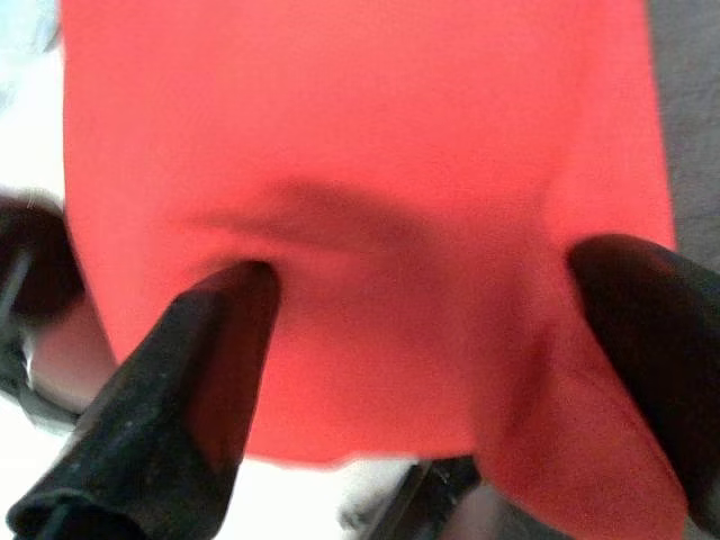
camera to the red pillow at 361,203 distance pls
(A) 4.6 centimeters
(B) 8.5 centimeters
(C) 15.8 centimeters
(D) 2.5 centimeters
B

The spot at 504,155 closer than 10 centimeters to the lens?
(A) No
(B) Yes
B

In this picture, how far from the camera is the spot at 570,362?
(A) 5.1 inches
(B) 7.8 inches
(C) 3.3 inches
C

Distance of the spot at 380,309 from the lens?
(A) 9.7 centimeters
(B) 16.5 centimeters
A

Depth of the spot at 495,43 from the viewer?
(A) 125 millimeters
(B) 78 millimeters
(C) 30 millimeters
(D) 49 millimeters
B

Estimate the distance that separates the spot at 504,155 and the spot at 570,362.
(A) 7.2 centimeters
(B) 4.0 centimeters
B

